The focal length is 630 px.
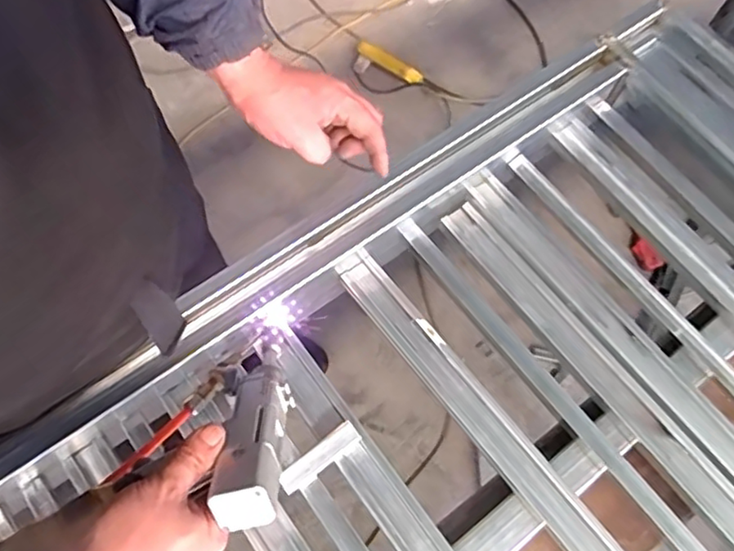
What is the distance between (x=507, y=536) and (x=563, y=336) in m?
0.202

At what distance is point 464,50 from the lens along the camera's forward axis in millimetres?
1736

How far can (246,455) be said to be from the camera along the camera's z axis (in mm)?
443

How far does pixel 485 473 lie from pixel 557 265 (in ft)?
2.238

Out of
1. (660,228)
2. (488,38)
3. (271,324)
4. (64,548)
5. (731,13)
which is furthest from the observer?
(488,38)

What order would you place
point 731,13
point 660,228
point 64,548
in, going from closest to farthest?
1. point 64,548
2. point 660,228
3. point 731,13

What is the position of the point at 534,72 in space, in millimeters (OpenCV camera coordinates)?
(439, -534, 1668)

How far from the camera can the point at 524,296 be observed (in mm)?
662

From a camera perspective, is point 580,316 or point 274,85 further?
point 580,316

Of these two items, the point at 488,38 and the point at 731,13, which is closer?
the point at 731,13

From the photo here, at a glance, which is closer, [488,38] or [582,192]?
[582,192]

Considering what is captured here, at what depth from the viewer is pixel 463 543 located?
59.1 cm

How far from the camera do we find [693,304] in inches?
26.98

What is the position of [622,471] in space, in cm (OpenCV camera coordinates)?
(24.1, 18.4, 59.8)

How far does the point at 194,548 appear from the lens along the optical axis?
400mm

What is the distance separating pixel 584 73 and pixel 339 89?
1.141ft

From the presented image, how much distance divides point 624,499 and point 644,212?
12.13 inches

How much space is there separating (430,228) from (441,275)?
6.3cm

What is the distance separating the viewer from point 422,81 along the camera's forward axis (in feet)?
5.283

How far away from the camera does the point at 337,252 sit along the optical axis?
0.669 m

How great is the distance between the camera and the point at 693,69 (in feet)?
2.475

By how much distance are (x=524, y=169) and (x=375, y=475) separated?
1.221ft

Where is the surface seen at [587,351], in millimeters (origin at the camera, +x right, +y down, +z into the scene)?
(223, 76, 641)
